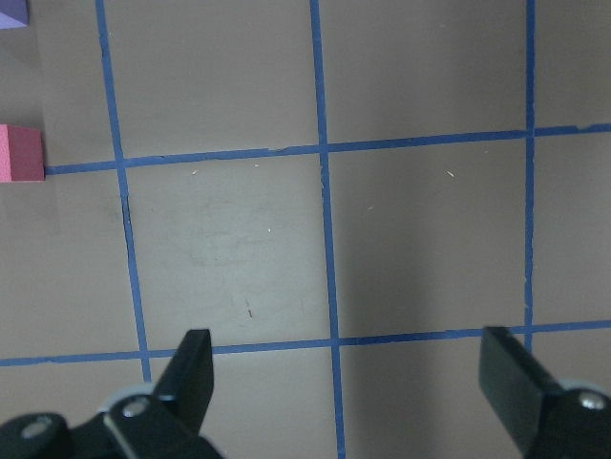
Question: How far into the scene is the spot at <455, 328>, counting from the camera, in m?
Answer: Approx. 0.554 m.

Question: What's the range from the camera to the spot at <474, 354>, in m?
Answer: Approx. 0.559 m.

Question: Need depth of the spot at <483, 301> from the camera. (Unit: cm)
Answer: Approx. 54.9 cm.

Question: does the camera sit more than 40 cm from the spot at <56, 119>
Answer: Yes.

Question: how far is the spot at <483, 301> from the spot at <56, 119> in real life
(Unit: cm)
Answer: Approx. 55.5 cm.

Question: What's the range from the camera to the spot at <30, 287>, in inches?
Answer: Approx. 21.7 in.

